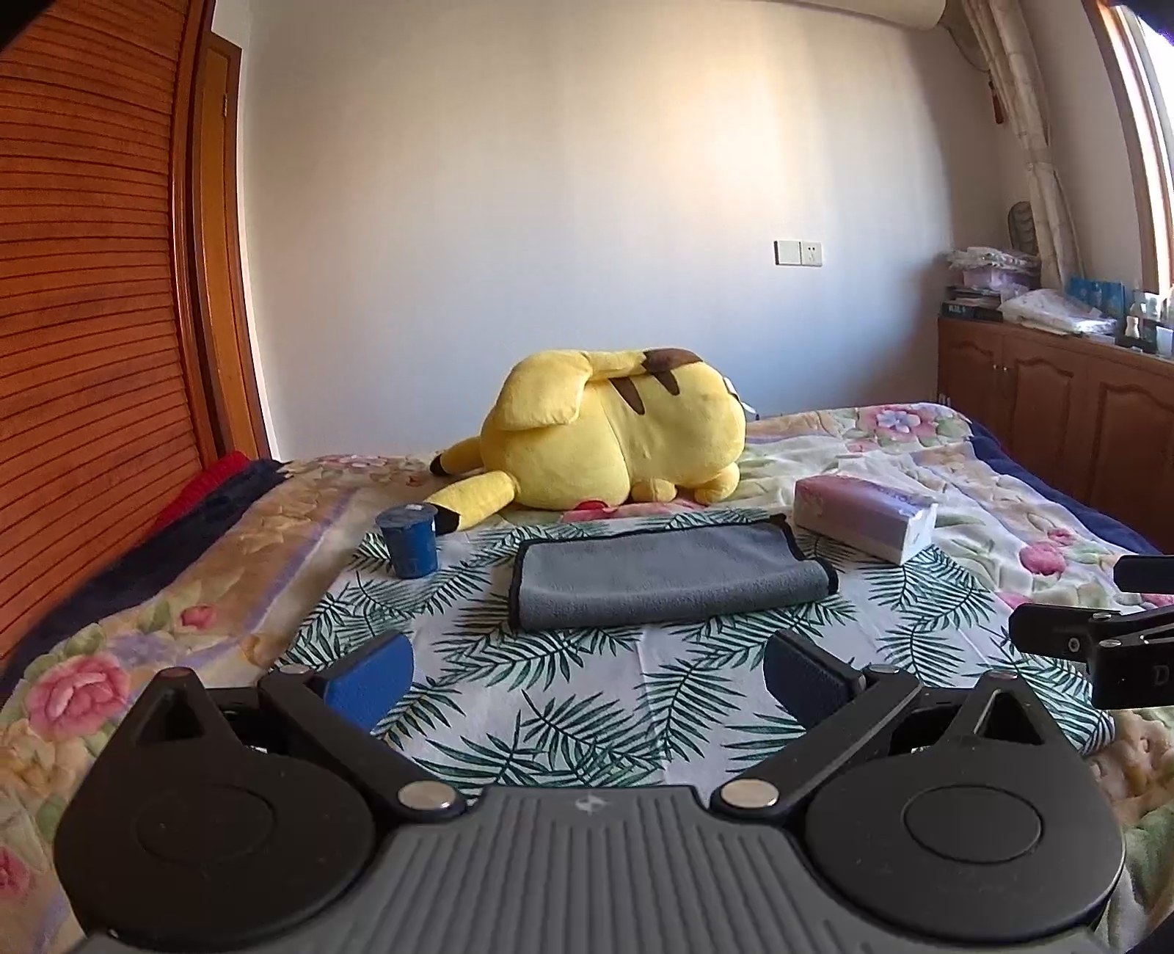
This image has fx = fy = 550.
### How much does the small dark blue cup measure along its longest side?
8.1 centimetres

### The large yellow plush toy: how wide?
22.5 centimetres

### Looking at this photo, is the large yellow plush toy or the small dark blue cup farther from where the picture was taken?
the large yellow plush toy

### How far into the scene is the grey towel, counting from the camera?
51.4 centimetres

